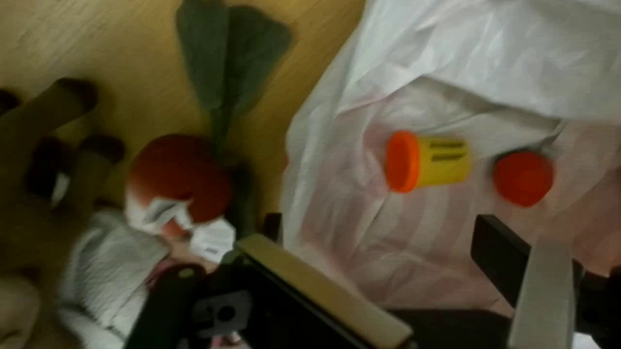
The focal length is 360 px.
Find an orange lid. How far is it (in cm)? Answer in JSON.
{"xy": [401, 167], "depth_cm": 29.1}
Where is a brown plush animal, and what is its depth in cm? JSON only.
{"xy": [41, 228], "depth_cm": 24.8}
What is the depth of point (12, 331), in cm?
22.9
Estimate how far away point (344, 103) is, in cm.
26.0
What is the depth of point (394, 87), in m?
0.265
